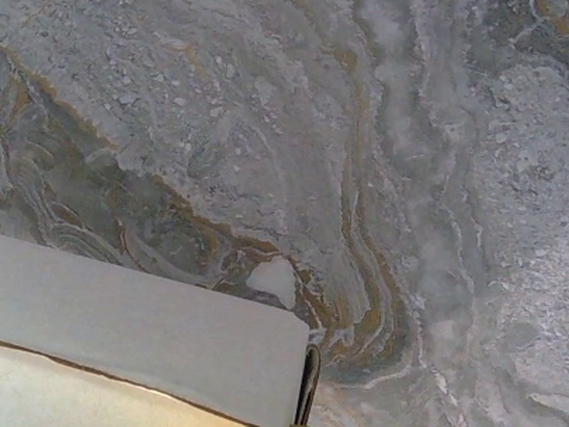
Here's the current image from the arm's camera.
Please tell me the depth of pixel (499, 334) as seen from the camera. 210 mm
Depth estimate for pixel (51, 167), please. 235 mm
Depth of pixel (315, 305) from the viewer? 220 mm
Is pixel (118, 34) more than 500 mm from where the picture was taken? No
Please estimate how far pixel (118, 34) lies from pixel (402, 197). 133 mm
